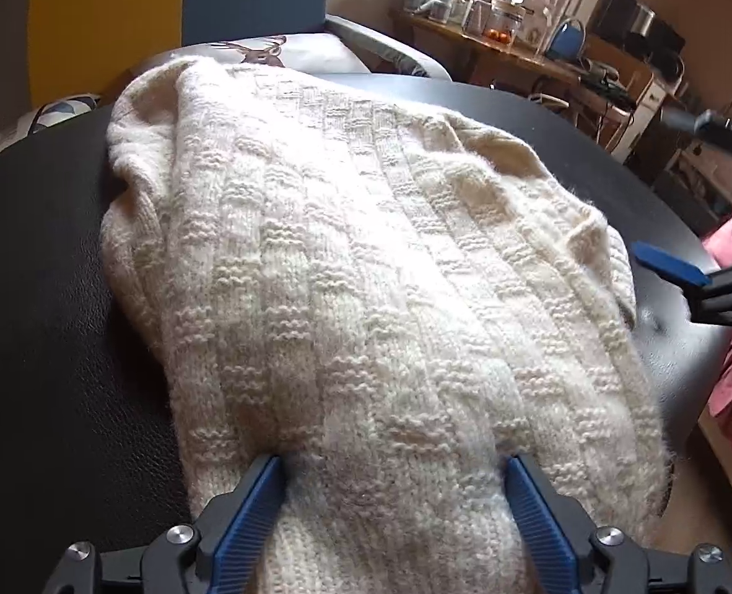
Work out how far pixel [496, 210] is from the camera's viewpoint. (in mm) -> 199
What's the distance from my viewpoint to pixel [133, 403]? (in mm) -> 138
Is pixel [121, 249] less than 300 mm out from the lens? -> Yep.
